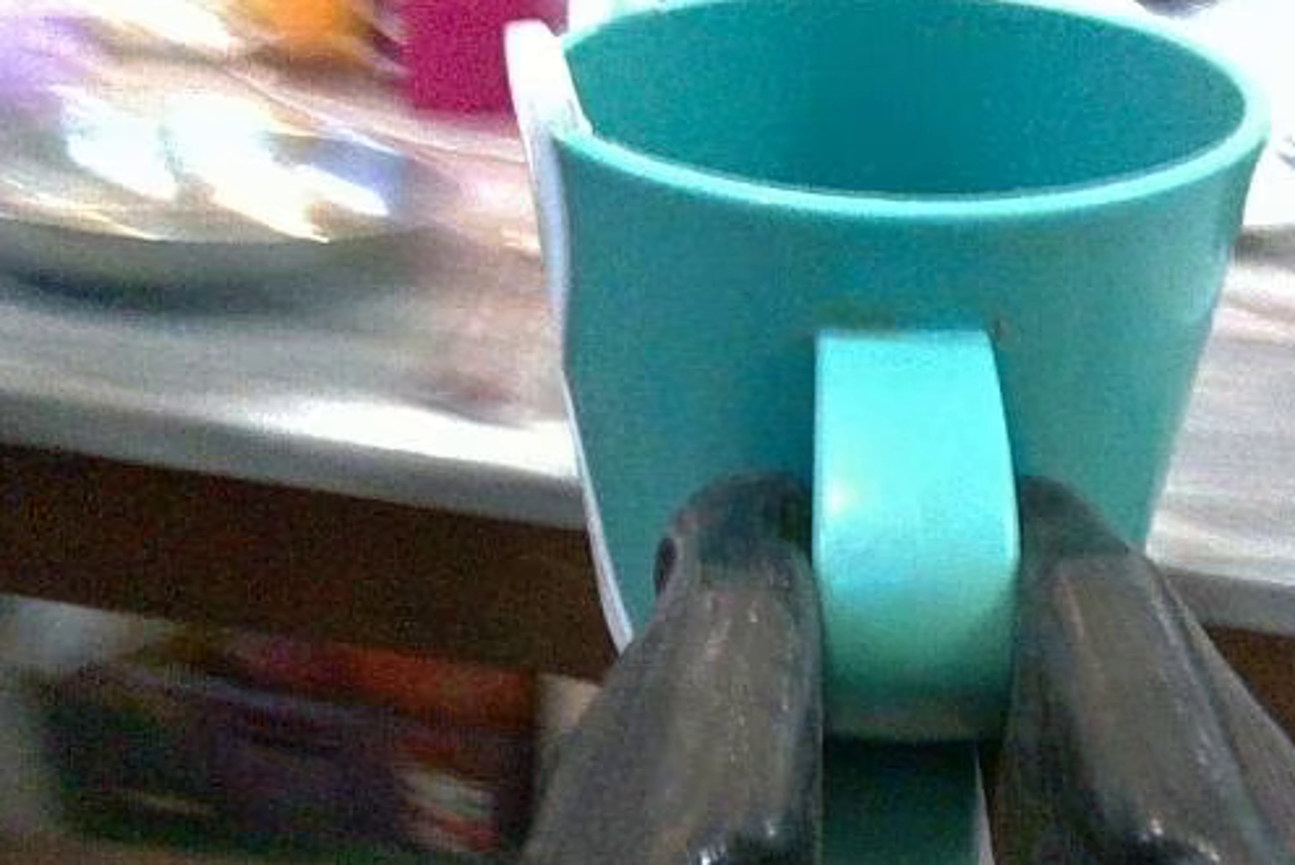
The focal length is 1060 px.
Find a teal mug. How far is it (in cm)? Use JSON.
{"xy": [891, 246], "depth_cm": 8.1}
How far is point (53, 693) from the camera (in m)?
0.88
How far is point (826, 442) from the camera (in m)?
0.08
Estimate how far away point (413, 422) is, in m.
0.29
